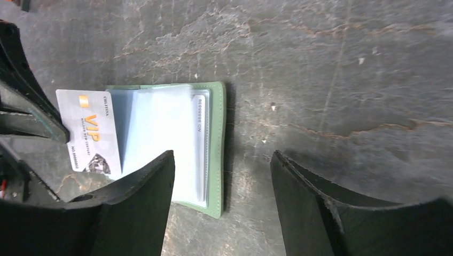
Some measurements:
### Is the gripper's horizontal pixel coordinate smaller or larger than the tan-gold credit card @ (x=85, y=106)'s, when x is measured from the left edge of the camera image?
larger

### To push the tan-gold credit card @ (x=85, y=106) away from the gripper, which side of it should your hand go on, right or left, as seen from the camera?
right

